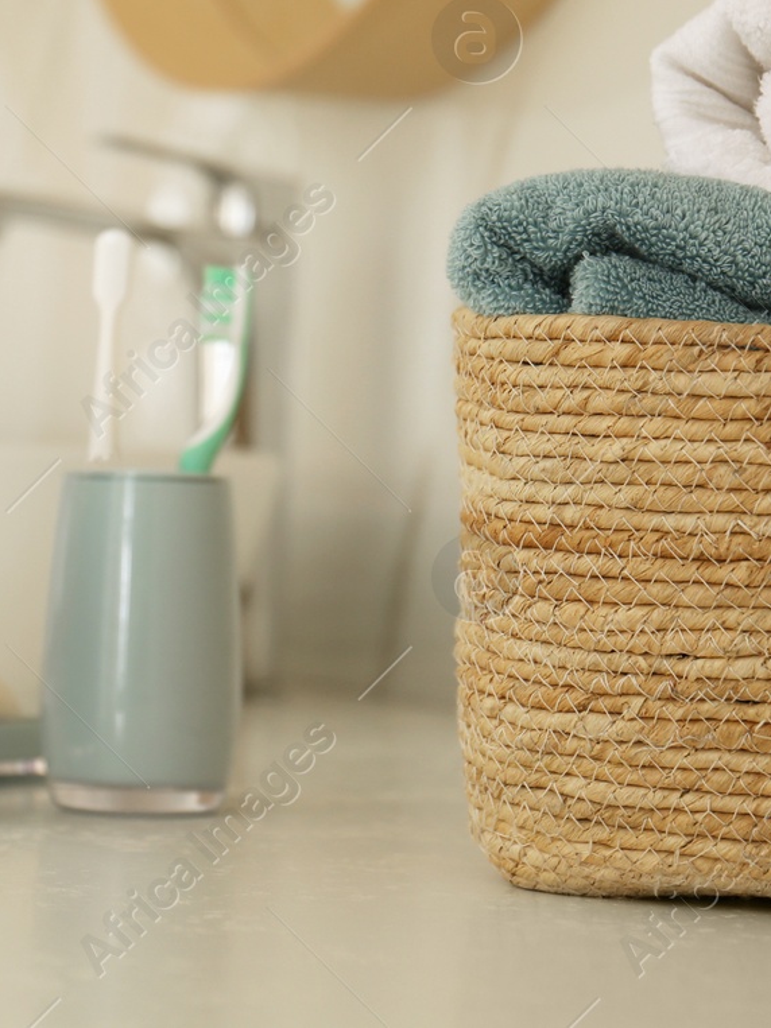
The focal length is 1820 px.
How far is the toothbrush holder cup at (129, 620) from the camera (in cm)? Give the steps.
Edge pixels: (140, 471), (140, 814)
Real span across the view ≈ 12.6 cm
Span in pixels = 814 - 471 = 343 px
Distance = focal length × real span / span in pixels = 1820 × 12.6 / 343 = 66.9 cm
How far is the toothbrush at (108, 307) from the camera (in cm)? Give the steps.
Edge pixels: (116, 228), (101, 463)
Real span across the view ≈ 11.0 cm
Span in pixels = √((116 - 101)² + (463 - 228)²) = 235 px
Distance = focal length × real span / span in pixels = 1820 × 11.0 / 235 = 85.2 cm
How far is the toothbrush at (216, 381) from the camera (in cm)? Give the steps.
Edge pixels: (231, 265), (205, 473)
Real span across the view ≈ 9.1 cm
Span in pixels = √((231 - 205)² + (473 - 265)²) = 210 px
Distance = focal length × real span / span in pixels = 1820 × 9.1 / 210 = 78.9 cm
